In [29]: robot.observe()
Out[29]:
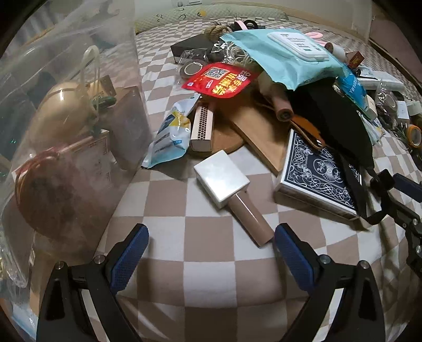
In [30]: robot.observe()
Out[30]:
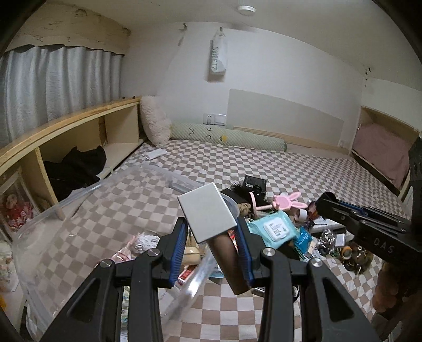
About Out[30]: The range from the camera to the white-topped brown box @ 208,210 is 0.112 m.
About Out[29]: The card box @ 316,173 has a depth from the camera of 0.111 m.
